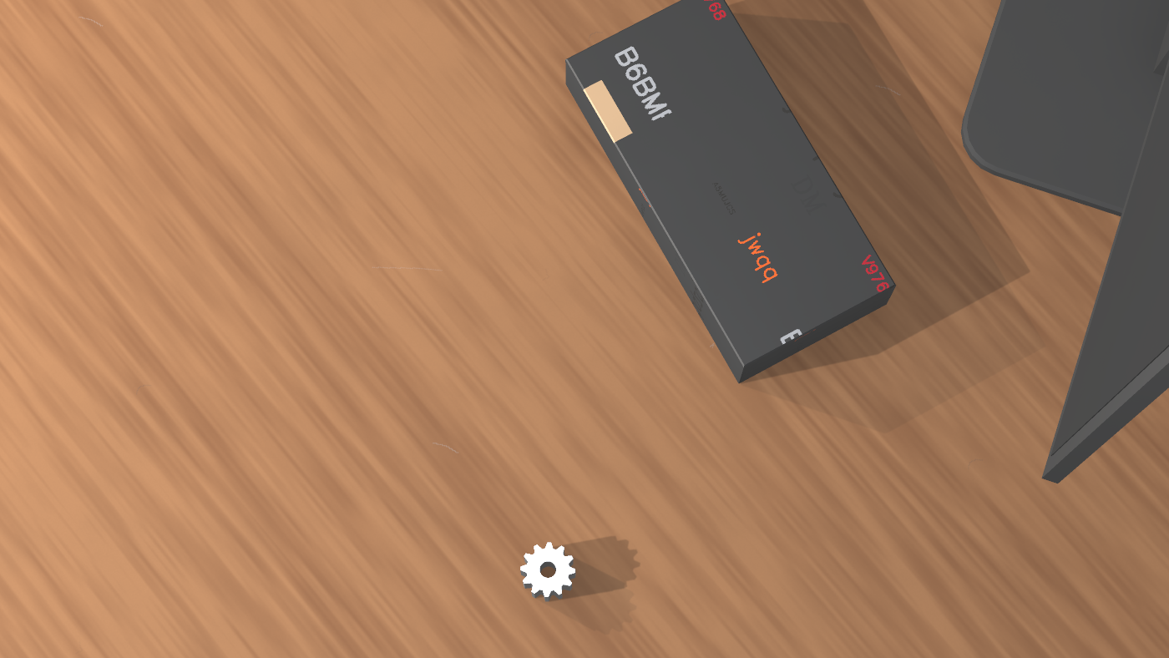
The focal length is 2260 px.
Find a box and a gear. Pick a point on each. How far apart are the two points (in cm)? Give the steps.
Box: pixel (728, 184), depth ≈ 119.4 cm
Gear: pixel (543, 562), depth ≈ 116.6 cm
Difference in the image plane ≈ 22.0 cm
Depth difference = 119.4 − 116.6 = 2.8 cm
Straight-line distance = √(difference in the image plane² + depth difference²) = √(22.0² + 2.8²) = 22.2 cm
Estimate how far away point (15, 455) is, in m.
1.20
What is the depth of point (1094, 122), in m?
1.24
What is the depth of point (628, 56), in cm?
121.1
